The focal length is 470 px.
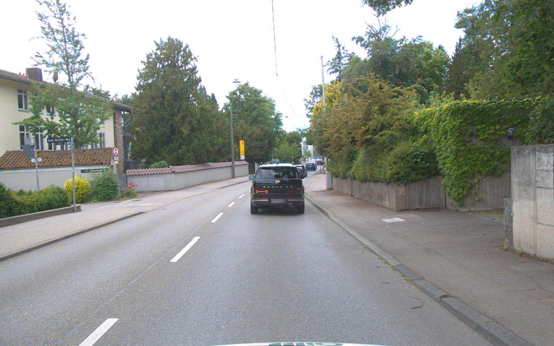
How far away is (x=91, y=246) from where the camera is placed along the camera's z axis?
9.98 m

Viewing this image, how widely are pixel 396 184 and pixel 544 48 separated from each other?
6.62 m

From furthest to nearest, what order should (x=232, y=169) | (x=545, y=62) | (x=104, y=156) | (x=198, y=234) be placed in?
(x=232, y=169)
(x=104, y=156)
(x=198, y=234)
(x=545, y=62)

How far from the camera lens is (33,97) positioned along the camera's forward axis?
33268 millimetres

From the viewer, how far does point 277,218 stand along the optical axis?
14.4 m

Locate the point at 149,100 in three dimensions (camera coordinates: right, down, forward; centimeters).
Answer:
(-1262, -636, 4442)

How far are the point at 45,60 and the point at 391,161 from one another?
1197 inches

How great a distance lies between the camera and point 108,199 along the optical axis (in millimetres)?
28189

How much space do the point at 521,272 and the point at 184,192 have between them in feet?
99.9

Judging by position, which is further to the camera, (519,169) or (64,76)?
(64,76)

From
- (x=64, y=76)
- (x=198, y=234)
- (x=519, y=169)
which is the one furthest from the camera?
(x=64, y=76)

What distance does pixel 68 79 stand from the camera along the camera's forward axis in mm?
35878

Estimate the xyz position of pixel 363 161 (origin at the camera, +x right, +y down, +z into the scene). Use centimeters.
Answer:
(337, -34, 1907)

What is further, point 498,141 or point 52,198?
point 52,198

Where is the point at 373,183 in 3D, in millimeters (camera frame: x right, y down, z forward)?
(3448, 485, 17538)

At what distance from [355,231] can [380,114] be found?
6592 millimetres

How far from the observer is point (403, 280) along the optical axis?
6.56 meters

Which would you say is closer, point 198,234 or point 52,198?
point 198,234

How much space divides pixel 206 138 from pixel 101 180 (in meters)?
18.8

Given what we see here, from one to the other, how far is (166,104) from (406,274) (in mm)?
40167

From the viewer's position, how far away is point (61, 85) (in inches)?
1440

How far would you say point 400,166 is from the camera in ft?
47.7

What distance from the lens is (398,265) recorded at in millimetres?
7405
